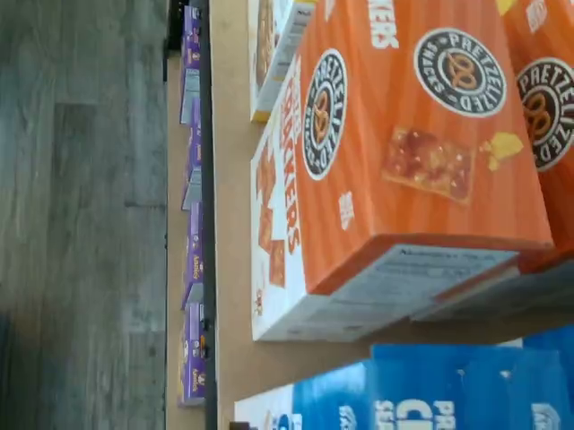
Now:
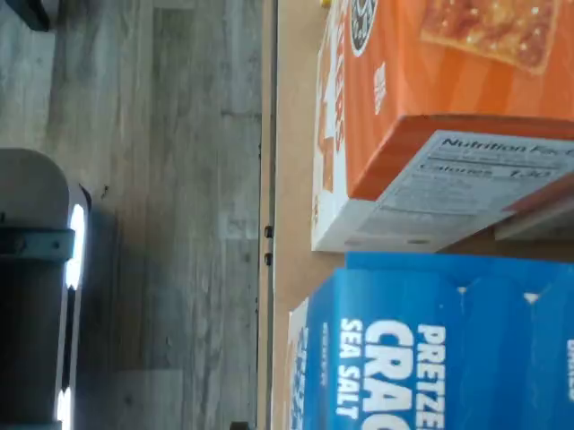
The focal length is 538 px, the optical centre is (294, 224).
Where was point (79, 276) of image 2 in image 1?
out of view
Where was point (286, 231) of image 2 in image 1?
[229, 323]
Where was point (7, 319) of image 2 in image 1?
out of view
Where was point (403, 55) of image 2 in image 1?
[369, 189]
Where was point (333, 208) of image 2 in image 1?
[285, 301]
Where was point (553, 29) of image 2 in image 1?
[472, 171]
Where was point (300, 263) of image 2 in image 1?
[243, 354]
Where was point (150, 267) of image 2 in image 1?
[45, 367]
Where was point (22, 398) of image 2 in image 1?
out of view
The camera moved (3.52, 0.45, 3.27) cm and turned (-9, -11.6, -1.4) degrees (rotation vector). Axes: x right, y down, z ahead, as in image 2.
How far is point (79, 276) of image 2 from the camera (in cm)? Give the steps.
Same point in image 1: out of view, so can't triangulate
Depth ≈ 75.1 cm
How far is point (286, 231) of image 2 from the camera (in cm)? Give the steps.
Same point in image 1: (229, 323)
Lens distortion: small
Without the rotation = (229, 323) rotated by (9, 11.6, 1.4) degrees = (337, 237)
Parallax in x = 337 − 286 = 51 px
Pixels from centre = 337 − 294 = 43 px
Depth = (focal length × move right − pixels from centre × move ahead) / parallax = (538 × 3.52 − 43 × 3.27) / 51 = (1893.76 − 140.61) / 51 = 1753.15 / 51 = 34.4 cm
